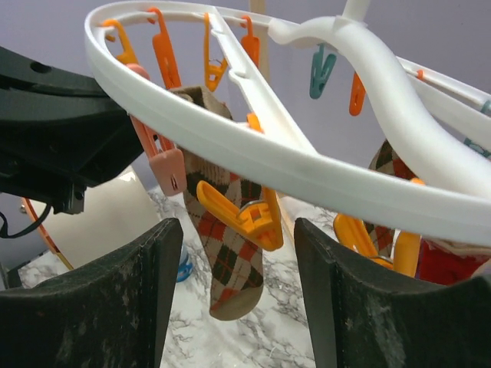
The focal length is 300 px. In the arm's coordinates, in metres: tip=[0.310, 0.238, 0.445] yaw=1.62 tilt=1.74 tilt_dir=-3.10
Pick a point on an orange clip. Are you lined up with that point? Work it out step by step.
Orange clip: at (256, 221)
Going straight down, the gripper lands at: (236, 225)
Gap right in the picture ≈ 0.011 m
Gap up in the picture ≈ -0.002 m
Picture right, in the arm's axes = (cos(yaw), sin(yaw)) = (cos(1.62), sin(1.62)) = (-0.049, 0.999)
Picture up, in the arm's axes = (-sin(yaw), cos(yaw)) = (-0.999, -0.049)
Move = gap right × picture right + gap up × picture up = 0.011 × (-0.049, 0.999) + (-0.002) × (-0.999, -0.049) = (0.001, 0.011) m
Goal = tip + move = (0.310, 0.238) + (0.001, 0.011) = (0.311, 0.249) m
Length of the move = √(0.001² + 0.011²) = 0.011 m
Lined up (within 0.02 m)? 0.011 < 0.02, so yes
